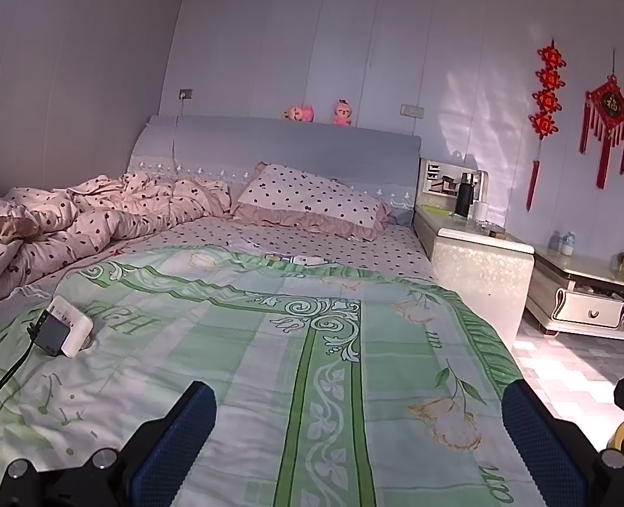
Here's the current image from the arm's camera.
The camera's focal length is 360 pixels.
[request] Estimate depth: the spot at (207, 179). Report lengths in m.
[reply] approx. 2.20 m
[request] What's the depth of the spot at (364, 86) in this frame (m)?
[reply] approx. 2.31 m
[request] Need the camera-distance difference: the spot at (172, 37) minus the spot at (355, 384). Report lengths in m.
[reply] approx. 1.89 m
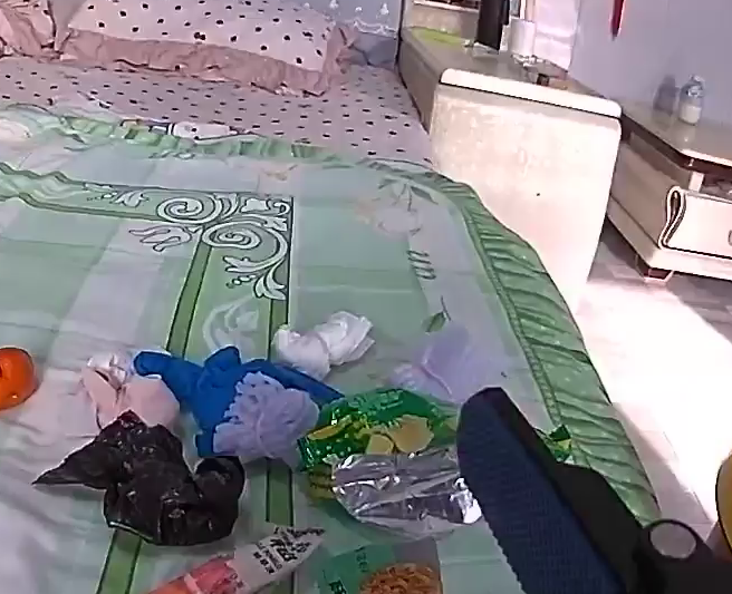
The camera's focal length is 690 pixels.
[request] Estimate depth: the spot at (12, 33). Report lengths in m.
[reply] approx. 1.58 m
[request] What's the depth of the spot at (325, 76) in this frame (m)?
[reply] approx. 1.71 m
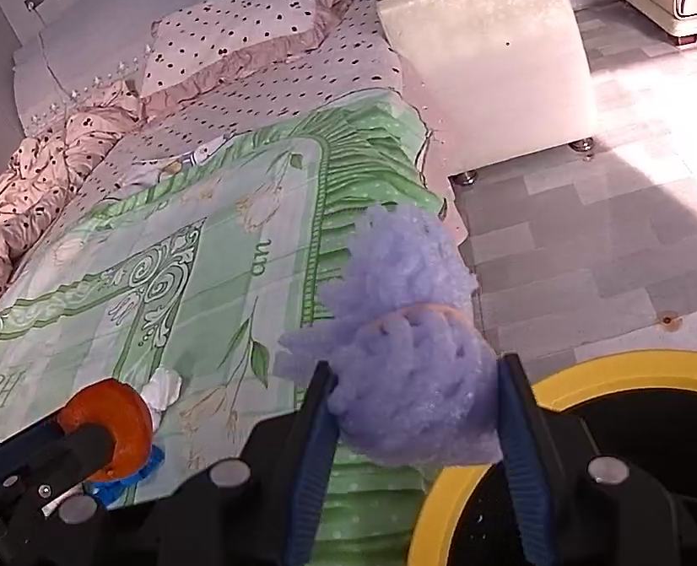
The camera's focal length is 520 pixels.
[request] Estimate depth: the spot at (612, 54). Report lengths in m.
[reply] approx. 1.61 m
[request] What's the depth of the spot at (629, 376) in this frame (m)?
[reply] approx. 0.30 m
